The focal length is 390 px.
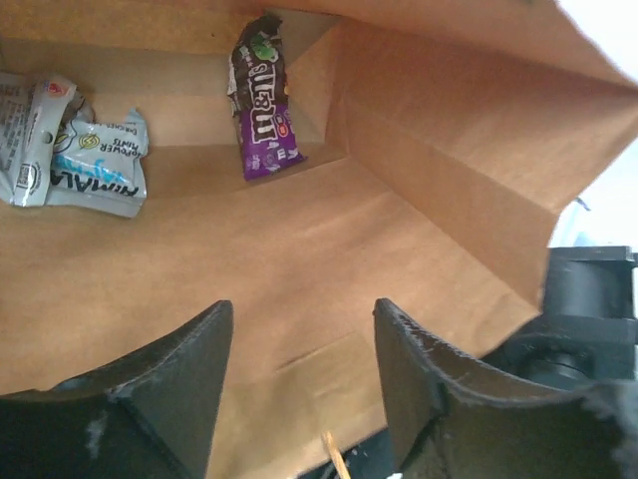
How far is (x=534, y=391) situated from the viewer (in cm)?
6.5

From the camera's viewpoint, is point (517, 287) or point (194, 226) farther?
point (194, 226)

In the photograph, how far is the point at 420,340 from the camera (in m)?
0.100

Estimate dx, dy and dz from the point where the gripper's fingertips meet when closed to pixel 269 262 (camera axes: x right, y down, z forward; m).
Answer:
(-0.028, -0.012, 0.111)

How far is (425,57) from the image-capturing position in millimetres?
235

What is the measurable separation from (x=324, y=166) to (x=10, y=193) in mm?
224

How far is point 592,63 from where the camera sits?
0.144m

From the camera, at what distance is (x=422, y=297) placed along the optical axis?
20.9cm

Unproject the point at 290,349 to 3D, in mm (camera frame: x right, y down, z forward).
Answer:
(-17, 55, 200)

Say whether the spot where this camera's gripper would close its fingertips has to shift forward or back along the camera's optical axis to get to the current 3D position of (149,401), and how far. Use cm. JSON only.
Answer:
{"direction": "back", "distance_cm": 7.4}

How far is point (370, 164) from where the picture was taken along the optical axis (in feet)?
1.015

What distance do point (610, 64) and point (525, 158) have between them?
43 mm

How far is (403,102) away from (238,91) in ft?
0.468

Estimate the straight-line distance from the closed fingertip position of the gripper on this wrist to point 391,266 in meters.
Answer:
0.098

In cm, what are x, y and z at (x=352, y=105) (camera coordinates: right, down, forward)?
(2.3, -11.1, 31.2)

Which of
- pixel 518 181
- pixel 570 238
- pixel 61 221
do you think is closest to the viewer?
pixel 518 181

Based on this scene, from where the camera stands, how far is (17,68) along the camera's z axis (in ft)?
0.844

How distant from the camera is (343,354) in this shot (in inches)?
7.63

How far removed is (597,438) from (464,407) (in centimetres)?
2.3

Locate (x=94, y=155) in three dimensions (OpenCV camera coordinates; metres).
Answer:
(-0.156, -0.060, 0.261)

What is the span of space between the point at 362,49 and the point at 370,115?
5.9cm

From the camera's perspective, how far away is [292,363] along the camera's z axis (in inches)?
7.56

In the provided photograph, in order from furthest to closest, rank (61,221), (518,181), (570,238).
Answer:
(570,238) → (61,221) → (518,181)

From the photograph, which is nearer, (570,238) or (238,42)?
(238,42)

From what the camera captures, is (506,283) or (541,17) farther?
(506,283)

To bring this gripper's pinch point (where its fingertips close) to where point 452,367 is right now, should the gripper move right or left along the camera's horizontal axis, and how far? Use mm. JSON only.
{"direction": "right", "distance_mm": 36}
